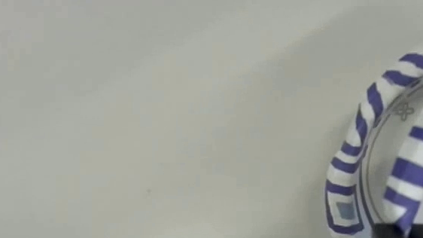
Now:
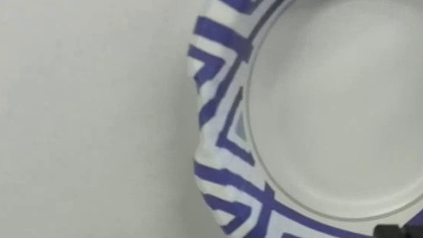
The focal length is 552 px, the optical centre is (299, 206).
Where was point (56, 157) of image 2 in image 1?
out of view
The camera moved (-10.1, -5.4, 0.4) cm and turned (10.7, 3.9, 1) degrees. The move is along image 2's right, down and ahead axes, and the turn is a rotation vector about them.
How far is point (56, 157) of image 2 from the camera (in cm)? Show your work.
Match in image 1: out of view, so can't triangulate
Estimated depth ≈ 20.5 cm
